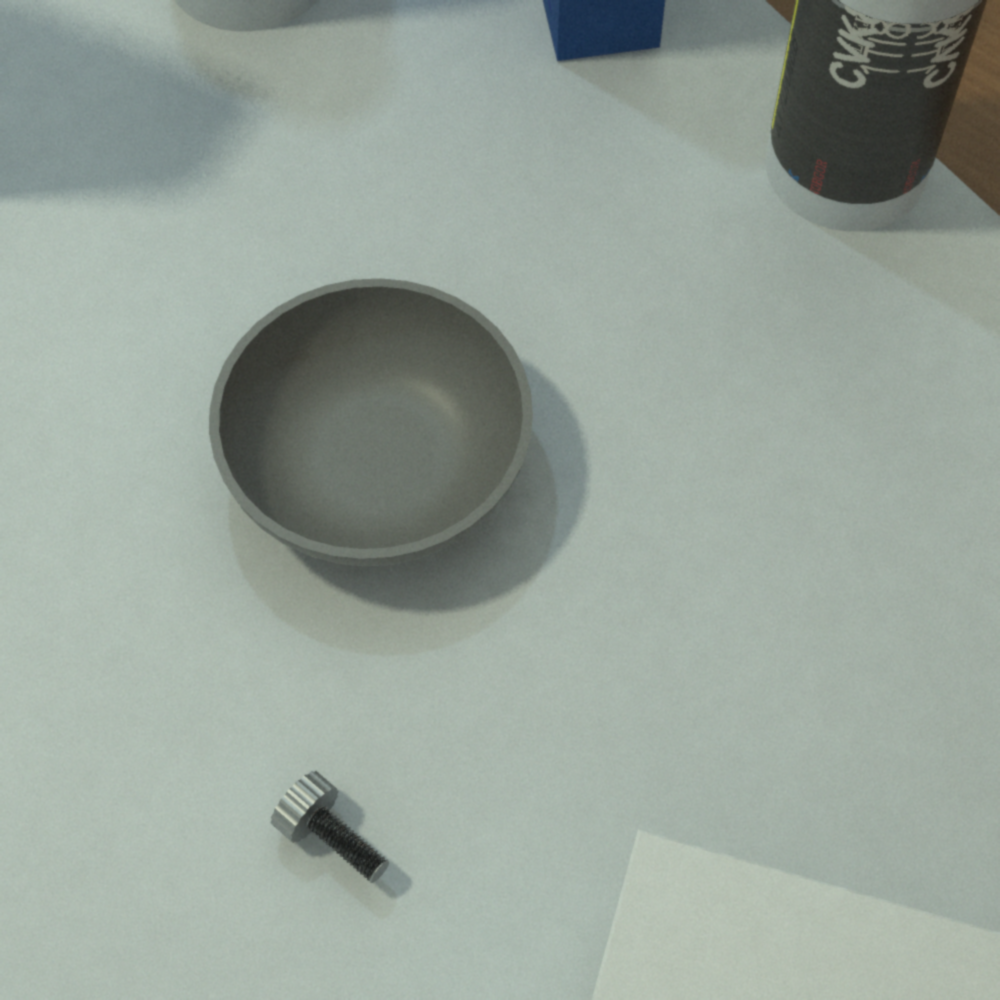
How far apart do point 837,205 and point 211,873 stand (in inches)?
11.43

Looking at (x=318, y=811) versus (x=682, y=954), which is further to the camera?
(x=318, y=811)

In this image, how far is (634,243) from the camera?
0.616 m

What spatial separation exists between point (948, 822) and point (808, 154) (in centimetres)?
21.5

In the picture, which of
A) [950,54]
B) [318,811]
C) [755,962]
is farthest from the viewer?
[950,54]

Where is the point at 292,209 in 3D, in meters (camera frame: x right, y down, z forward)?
(-0.069, -0.097, 0.623)

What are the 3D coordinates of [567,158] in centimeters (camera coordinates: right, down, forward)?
(2.3, -11.6, 63.2)

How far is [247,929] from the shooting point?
0.510 meters

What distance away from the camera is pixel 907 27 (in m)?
0.531

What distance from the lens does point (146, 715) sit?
539mm

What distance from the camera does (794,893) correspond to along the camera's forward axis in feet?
1.529

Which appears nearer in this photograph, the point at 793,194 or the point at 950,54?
the point at 950,54

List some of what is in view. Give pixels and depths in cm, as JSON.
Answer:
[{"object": "bowl", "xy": [371, 421], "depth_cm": 58.0}]

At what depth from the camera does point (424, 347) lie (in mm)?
583

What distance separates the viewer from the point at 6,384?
59.1cm

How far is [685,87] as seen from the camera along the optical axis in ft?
2.122

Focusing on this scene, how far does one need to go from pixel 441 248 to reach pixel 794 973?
271 millimetres

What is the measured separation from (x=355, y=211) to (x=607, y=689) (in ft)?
0.620
